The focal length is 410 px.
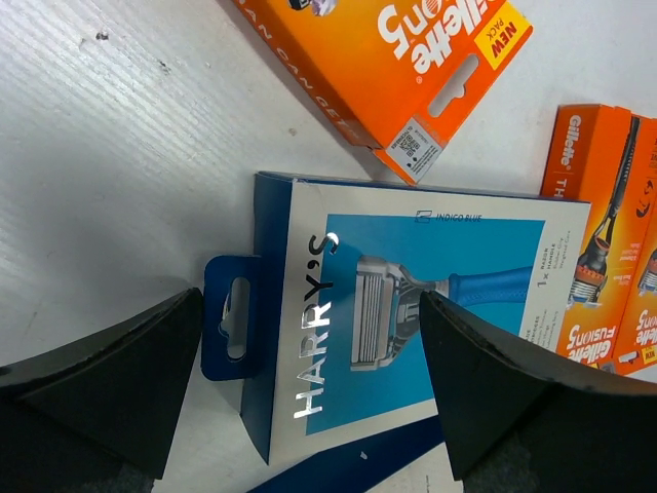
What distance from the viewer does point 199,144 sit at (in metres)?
0.15

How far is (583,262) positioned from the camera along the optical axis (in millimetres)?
254

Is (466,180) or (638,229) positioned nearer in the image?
(466,180)

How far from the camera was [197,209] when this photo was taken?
15.2cm

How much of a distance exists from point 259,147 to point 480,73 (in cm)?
10.4

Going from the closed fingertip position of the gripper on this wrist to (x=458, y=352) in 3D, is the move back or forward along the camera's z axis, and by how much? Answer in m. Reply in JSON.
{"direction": "back", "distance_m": 0.042}

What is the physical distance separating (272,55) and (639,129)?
23.7cm

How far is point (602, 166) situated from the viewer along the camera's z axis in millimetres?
238

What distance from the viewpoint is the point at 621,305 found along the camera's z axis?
0.30m

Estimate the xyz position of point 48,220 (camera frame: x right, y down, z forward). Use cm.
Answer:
(-9.0, -1.0, 12.9)

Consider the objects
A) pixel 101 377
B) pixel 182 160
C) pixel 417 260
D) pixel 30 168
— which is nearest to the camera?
pixel 101 377

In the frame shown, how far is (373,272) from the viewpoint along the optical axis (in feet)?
0.52

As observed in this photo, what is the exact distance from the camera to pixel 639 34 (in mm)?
267

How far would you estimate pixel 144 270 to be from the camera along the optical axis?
0.484ft

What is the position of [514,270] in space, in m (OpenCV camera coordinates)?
(0.097, 0.010, 0.206)

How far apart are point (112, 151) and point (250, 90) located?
0.05 m

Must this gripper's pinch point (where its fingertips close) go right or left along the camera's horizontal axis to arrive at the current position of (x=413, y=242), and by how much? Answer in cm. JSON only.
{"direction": "right", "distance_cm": 4.1}

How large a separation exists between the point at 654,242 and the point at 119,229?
0.36m

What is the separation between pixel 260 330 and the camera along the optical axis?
0.16 m

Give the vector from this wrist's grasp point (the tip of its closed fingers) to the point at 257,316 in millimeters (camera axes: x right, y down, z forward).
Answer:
(-23, 9, 12)

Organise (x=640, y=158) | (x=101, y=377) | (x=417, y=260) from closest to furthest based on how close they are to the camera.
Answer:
1. (x=101, y=377)
2. (x=417, y=260)
3. (x=640, y=158)

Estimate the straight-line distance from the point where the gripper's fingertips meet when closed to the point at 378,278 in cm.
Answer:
2.9

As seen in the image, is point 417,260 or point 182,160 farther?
point 417,260

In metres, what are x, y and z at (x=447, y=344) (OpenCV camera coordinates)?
(0.035, 0.027, 0.116)

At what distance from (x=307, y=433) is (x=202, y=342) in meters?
0.06

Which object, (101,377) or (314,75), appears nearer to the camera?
(101,377)

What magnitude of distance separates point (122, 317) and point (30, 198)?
50 mm
